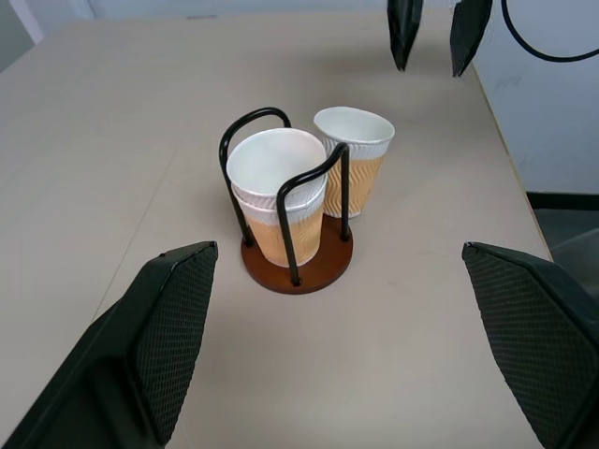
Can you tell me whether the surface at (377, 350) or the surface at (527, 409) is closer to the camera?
The surface at (527, 409)
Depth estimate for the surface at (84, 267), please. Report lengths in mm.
Approximately 353mm
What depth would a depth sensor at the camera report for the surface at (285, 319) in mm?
Approximately 302mm
